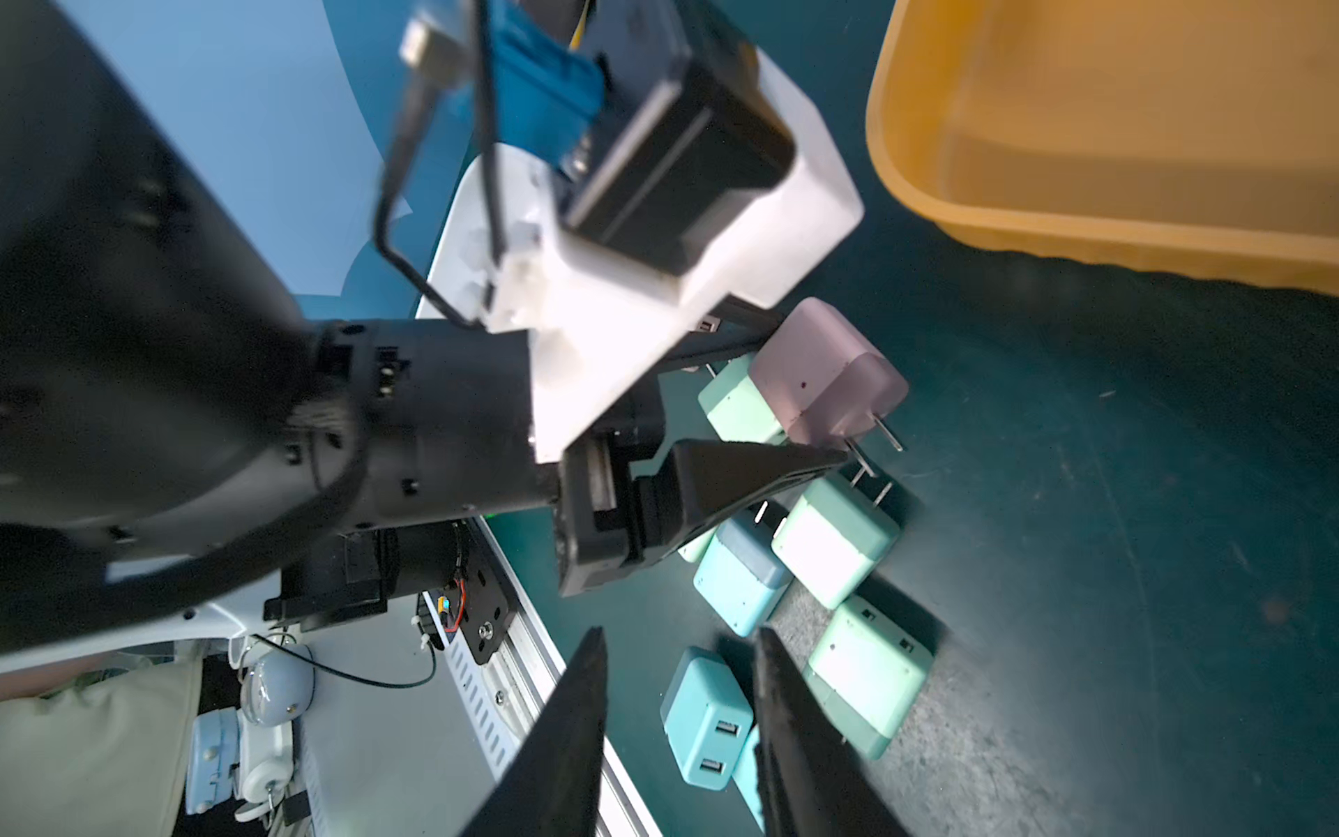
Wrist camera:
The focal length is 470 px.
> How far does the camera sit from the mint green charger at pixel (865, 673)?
about 202 mm
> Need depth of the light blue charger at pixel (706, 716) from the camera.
about 226 mm
